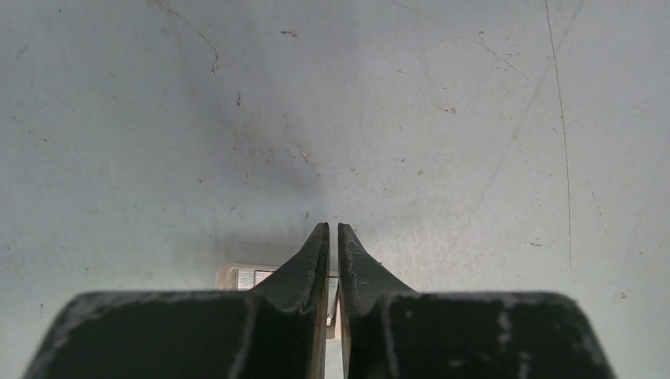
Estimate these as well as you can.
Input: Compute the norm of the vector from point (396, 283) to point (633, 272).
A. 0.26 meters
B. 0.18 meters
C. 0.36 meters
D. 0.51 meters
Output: B
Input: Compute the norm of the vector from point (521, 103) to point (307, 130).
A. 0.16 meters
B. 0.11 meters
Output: B
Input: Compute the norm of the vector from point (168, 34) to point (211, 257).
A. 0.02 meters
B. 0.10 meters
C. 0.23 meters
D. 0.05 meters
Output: B
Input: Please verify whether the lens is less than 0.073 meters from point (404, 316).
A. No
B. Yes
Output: B
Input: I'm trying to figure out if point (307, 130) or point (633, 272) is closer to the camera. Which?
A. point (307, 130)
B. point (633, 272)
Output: A
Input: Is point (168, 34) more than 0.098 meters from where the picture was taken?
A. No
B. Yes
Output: B
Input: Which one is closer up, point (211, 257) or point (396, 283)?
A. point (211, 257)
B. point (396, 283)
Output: B
